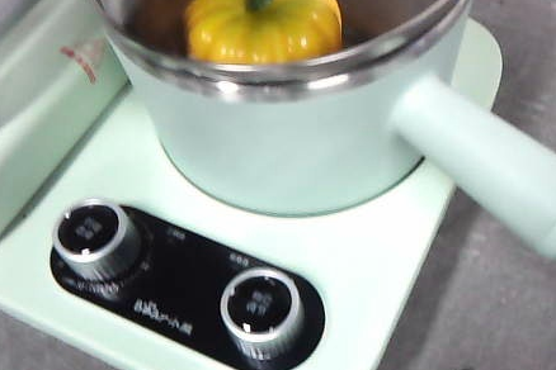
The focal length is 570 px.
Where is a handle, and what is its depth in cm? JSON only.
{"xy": [543, 197], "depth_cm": 19.4}
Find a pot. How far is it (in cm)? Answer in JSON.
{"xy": [306, 137], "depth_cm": 22.3}
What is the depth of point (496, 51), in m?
0.318
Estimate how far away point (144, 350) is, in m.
0.247
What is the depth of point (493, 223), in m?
0.329
